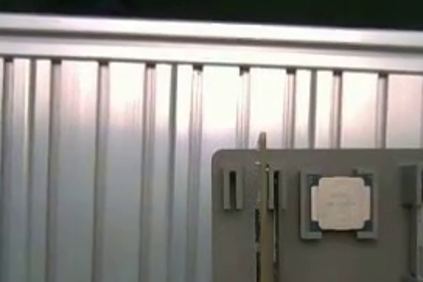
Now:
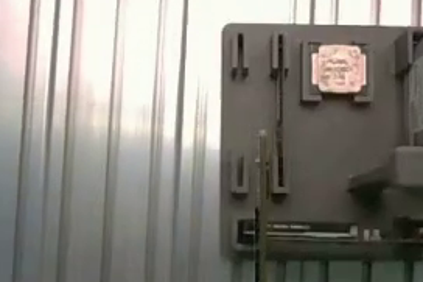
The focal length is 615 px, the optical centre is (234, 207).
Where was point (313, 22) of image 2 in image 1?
[313, 144]
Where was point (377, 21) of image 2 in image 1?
[382, 142]
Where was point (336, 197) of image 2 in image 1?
out of view
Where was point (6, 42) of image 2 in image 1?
out of view
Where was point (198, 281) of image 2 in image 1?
out of view
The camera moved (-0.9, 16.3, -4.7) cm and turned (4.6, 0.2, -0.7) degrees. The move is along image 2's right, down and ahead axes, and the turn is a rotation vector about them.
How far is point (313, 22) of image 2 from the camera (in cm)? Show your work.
Match in image 1: (313, 144)
Lens distortion: small
Corrected for the turn = (313, 144) rotated by (-4.6, -0.2, 0.7) degrees = (311, 195)
Disparity in y = 195 - 22 = 173 px
Pixels from centre = 195 - 207 = -12 px
Depth = (focal length * move down - pixels from centre * move ahead) / disparity = (615 * 16.3 - (-12) * (-4.7)) / 173 = (10024.5 - 56.4) / 173 = 9968.1 / 173 = 57.6 cm
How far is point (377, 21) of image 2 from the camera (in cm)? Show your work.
Match in image 1: (382, 142)
Lens distortion: small
Corrected for the turn = (382, 142) rotated by (-4.6, -0.2, 0.7) degrees = (379, 193)
Disparity in y = 193 - 21 = 172 px
Pixels from centre = 193 - 207 = -14 px
Depth = (focal length * move down - pixels from centre * move ahead) / disparity = (615 * 16.3 - (-14) * (-4.7)) / 172 = (10024.5 - 65.8) / 172 = 9958.7 / 172 = 57.9 cm
